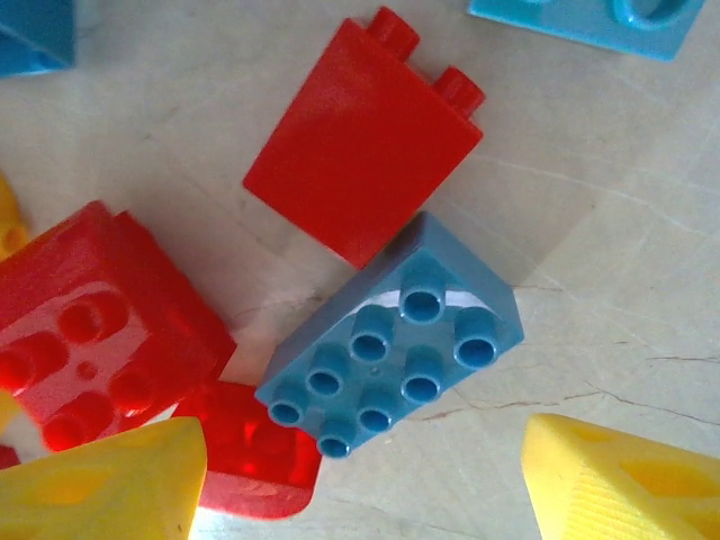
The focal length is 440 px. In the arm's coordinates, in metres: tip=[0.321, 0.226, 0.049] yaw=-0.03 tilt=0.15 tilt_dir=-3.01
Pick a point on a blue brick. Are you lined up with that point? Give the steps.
Blue brick: pixel (394, 338)
Going straight down, the gripper lands at: (370, 388)
Gap right in the image ~ 0.006 m
Gap up in the image ~ 0.014 m
Image right, in the arm's axes = (cos(yaw), sin(yaw)) = (cos(-0.03), sin(-0.03)) = (1.000, -0.030)
Image up, in the arm's axes = (-sin(yaw), cos(yaw)) = (0.030, 1.000)
Move = gap right * image right + gap up * image up = 0.006 * (1.000, -0.030) + 0.014 * (0.030, 1.000) = (0.006, 0.014) m
Target = tip + move = (0.321, 0.226) + (0.006, 0.014) = (0.327, 0.240) m
Distance to move = sqrt(0.006**2 + 0.014**2) = 0.015 m
Lined up (within 0.02 m)? 0.015 < 0.02, so yes
